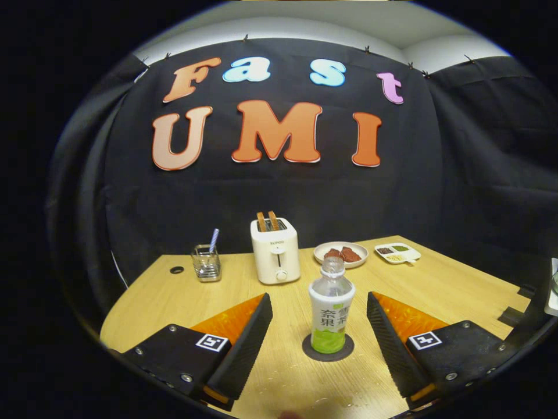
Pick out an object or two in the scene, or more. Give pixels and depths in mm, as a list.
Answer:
- coaster [345,351]: 201 mm
- bottle [331,314]: 173 mm

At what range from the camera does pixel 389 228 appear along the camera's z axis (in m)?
0.783

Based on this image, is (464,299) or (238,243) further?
(238,243)

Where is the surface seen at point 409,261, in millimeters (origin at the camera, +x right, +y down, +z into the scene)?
(410, 191, 485)

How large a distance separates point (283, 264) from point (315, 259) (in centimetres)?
18.7

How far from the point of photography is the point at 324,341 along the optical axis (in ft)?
0.640

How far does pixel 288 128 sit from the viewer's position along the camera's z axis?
0.642m

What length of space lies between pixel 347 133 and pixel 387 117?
10.46 inches

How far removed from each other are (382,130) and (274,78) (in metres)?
0.542

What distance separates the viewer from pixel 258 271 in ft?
1.481

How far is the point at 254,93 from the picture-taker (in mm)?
604

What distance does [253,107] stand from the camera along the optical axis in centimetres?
61.1

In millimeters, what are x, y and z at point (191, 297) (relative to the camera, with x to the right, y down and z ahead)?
(-238, 244, 402)

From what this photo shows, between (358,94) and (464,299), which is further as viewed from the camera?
(358,94)

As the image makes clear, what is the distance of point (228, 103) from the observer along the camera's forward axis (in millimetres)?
599

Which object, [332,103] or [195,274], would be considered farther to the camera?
[332,103]

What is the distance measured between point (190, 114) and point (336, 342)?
846 mm

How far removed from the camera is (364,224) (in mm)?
755
